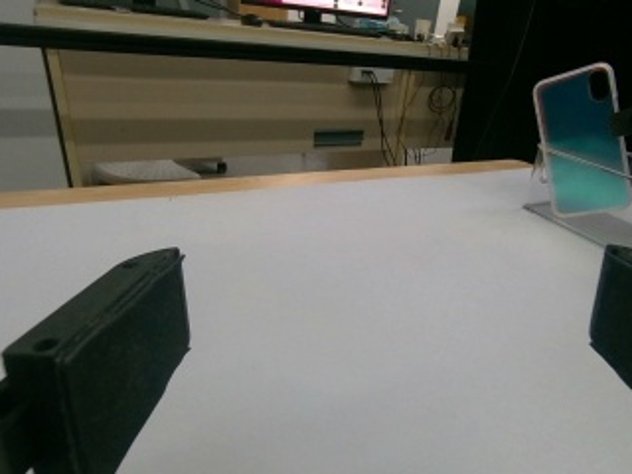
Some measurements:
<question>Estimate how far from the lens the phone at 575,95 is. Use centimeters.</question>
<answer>Around 42.7 cm.</answer>
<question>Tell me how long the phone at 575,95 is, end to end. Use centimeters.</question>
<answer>Around 14.3 cm long.</answer>
